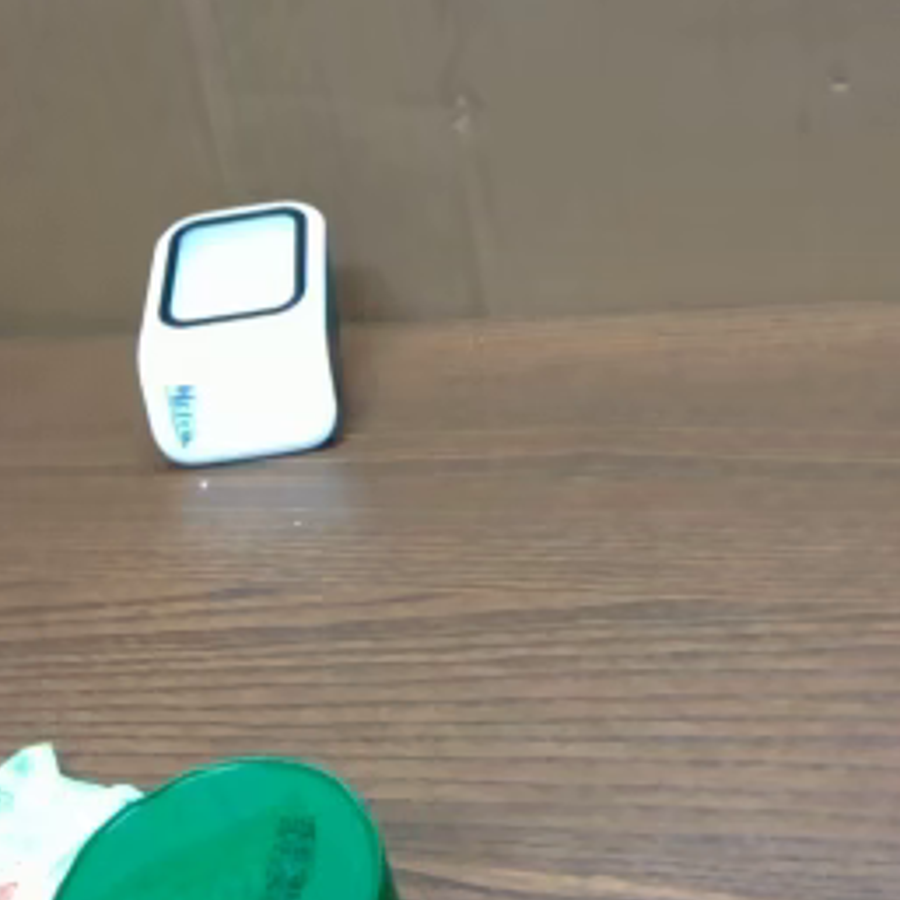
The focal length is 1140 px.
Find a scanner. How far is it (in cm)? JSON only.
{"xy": [246, 334], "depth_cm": 52.4}
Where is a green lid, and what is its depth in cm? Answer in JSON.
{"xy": [222, 887], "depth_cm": 21.5}
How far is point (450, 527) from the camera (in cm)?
46.5
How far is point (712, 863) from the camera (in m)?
0.301
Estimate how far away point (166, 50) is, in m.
0.642
